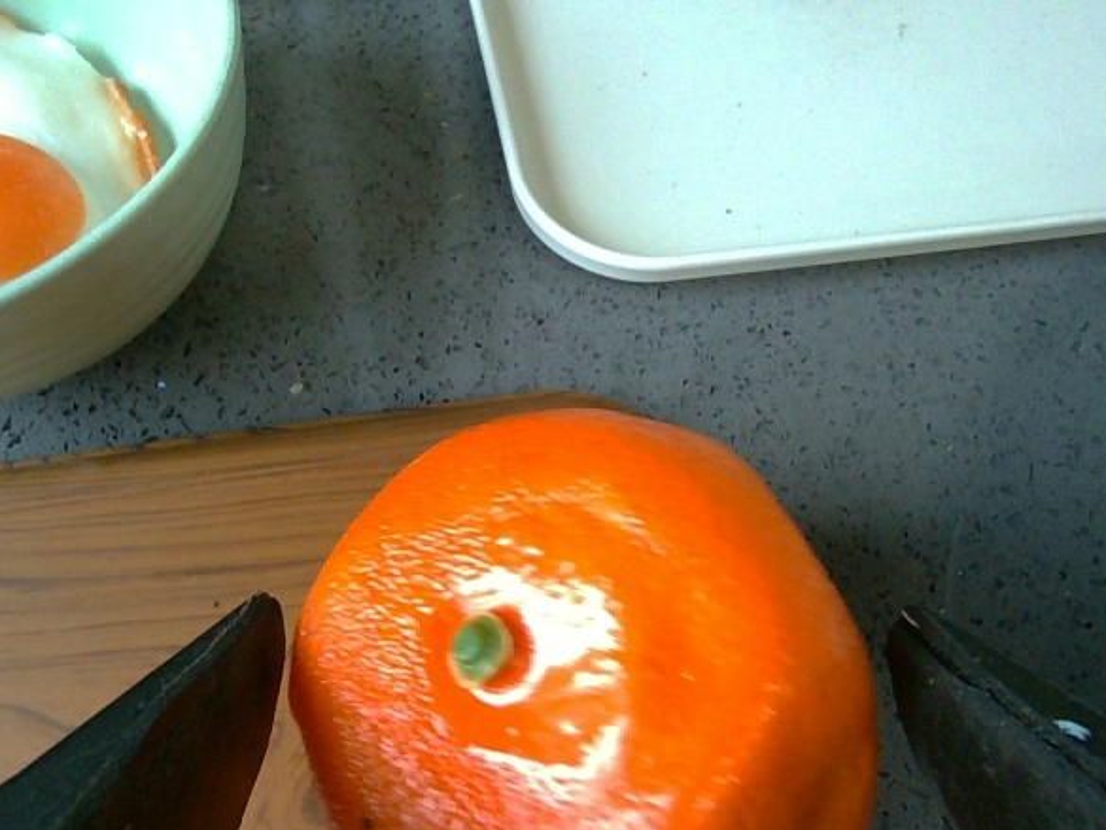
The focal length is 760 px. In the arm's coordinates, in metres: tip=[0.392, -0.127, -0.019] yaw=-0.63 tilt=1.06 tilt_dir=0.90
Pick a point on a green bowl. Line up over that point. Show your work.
Green bowl: pixel (50, 322)
Where the gripper would land: (578, 623)
Gap right in the picture: about -0.085 m
Gap up in the picture: about 0.048 m
Picture right, in the arm's axes = (cos(yaw), sin(yaw)) = (cos(-0.63), sin(-0.63)) = (0.808, -0.589)
Picture up, in the arm's axes = (-sin(yaw), cos(yaw)) = (0.589, 0.808)
Move = gap right * picture right + gap up * picture up = -0.085 * (0.808, -0.589) + 0.048 * (0.589, 0.808) = (-0.040, 0.089) m
Target = tip + move = (0.392, -0.127) + (-0.040, 0.089) = (0.352, -0.038) m
Distance to move = sqrt((-0.040)^2 + 0.089^2) = 0.098 m
Lined up to begin with (within 0.02 m)? 0.098 >= 0.02, so no
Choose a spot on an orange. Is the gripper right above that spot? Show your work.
Orange: pixel (583, 670)
Where the gripper would land: (578, 623)
Gap right in the picture: about -0.004 m
Gap up in the picture: about -0.013 m
Picture right, in the arm's axes = (cos(yaw), sin(yaw)) = (cos(-0.63), sin(-0.63)) = (0.808, -0.589)
Picture up, in the arm's axes = (-sin(yaw), cos(yaw)) = (0.589, 0.808)
Move = gap right * picture right + gap up * picture up = -0.004 * (0.808, -0.589) + (-0.013) * (0.589, 0.808) = (-0.011, -0.008) m
Target = tip + move = (0.392, -0.127) + (-0.011, -0.008) = (0.381, -0.135) m
Distance to move = sqrt((-0.011)^2 + (-0.008)^2) = 0.014 m
Lined up (within 0.02 m)? 0.014 < 0.02, so yes
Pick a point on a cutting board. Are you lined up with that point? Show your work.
Cutting board: pixel (67, 571)
Where the gripper would land: (578, 623)
Gap right in the picture: about -0.088 m
Gap up in the picture: about 0.019 m
Picture right, in the arm's axes = (cos(yaw), sin(yaw)) = (cos(-0.63), sin(-0.63)) = (0.808, -0.589)
Picture up, in the arm's axes = (-sin(yaw), cos(yaw)) = (0.589, 0.808)
Move = gap right * picture right + gap up * picture up = -0.088 * (0.808, -0.589) + 0.019 * (0.589, 0.808) = (-0.060, 0.067) m
Target = tip + move = (0.392, -0.127) + (-0.060, 0.067) = (0.332, -0.060) m
Distance to move = sqrt((-0.060)^2 + 0.067^2) = 0.090 m
Lined up (within 0.02 m)? 0.090 >= 0.02, so no
